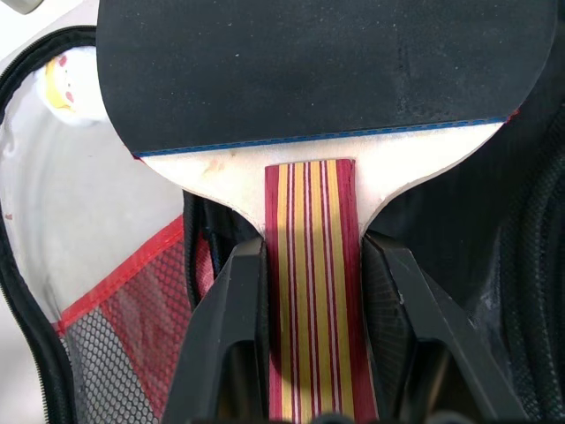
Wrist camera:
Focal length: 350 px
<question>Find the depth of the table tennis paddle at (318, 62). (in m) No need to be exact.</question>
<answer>In this image, the depth of the table tennis paddle at (318, 62) is roughly 0.10 meters.</answer>
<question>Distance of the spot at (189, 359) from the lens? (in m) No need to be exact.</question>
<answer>In this image, the depth of the spot at (189, 359) is roughly 0.06 meters.</answer>
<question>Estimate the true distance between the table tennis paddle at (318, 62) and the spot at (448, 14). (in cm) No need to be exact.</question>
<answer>The direct distance between the table tennis paddle at (318, 62) and the spot at (448, 14) works out to 4 centimeters.</answer>
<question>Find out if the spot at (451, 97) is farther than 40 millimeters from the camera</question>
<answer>yes</answer>
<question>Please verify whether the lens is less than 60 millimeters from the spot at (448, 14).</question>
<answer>no</answer>
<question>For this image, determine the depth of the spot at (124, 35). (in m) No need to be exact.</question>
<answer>The camera is separated from the spot at (124, 35) by 0.11 meters.</answer>
